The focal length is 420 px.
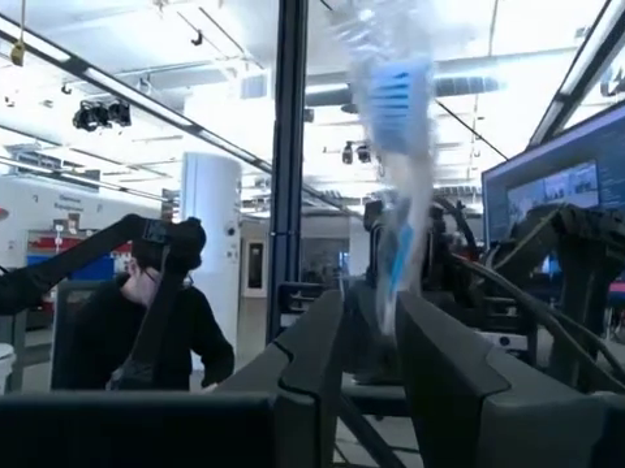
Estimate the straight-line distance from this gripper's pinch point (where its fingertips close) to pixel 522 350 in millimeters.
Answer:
219

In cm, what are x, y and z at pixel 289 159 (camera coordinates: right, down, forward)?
(-3.2, -10.6, 60.4)

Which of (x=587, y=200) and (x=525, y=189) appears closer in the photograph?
(x=587, y=200)

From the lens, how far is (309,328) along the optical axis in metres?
0.082

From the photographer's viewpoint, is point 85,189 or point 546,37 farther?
point 85,189

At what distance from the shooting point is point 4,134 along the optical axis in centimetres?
487.9

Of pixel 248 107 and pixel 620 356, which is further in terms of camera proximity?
pixel 248 107

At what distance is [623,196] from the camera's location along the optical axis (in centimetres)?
81.5

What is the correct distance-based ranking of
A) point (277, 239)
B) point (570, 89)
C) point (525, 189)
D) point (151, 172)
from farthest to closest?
point (151, 172)
point (570, 89)
point (525, 189)
point (277, 239)

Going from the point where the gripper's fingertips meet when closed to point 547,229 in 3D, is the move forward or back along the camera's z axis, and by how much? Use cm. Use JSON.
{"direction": "forward", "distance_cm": 35.3}

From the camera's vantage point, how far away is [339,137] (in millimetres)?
4891

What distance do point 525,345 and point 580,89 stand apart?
3.201 meters

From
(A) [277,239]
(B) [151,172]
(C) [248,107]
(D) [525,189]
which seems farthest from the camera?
(B) [151,172]

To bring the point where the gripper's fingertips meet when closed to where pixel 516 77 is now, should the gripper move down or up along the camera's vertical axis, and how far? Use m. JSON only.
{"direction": "up", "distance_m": 1.356}

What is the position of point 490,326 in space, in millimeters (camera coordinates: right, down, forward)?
(124, 65, 290)

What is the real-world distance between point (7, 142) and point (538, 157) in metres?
5.661

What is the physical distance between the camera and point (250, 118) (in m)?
4.107

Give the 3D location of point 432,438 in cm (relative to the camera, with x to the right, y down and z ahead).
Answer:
(2.3, 3.9, 7.8)

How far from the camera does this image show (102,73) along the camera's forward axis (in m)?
3.630

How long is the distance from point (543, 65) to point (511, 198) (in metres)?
2.869

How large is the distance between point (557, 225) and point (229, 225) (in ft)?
12.385

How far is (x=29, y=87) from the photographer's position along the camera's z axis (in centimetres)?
409.0

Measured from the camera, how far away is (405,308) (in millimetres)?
95

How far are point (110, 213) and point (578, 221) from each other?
18.695ft

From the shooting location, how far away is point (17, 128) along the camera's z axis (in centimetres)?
482.9

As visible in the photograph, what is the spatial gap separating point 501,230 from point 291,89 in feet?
2.988

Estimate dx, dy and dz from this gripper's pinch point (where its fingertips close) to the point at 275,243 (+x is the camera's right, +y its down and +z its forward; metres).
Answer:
(-0.065, -0.005, 0.478)
